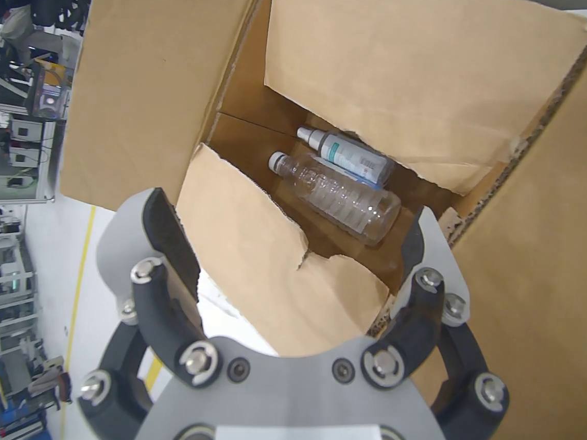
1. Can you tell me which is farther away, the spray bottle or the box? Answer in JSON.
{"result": "spray bottle"}
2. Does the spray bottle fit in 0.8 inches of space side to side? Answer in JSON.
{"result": false}
